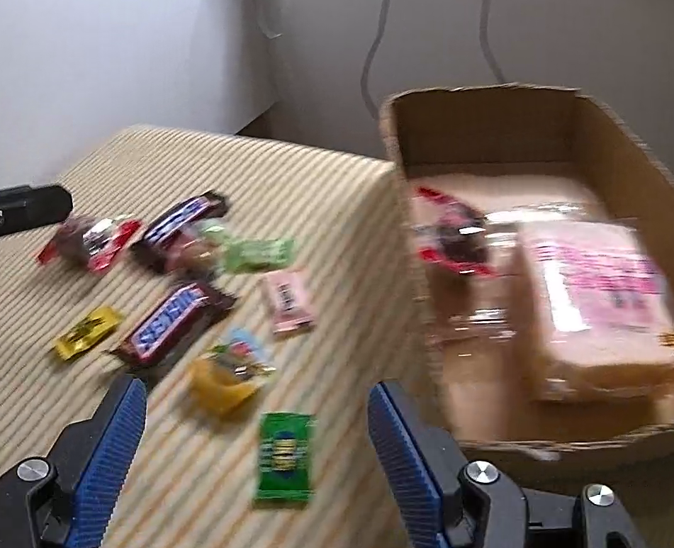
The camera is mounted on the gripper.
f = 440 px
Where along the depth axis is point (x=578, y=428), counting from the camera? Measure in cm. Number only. 17.6
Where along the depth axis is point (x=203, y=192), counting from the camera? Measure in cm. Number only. 34.5
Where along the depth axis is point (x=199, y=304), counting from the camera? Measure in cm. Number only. 23.7
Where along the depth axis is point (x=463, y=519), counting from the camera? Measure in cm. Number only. 7.1
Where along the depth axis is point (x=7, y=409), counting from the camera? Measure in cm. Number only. 20.3
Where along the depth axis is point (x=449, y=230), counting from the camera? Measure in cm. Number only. 22.5
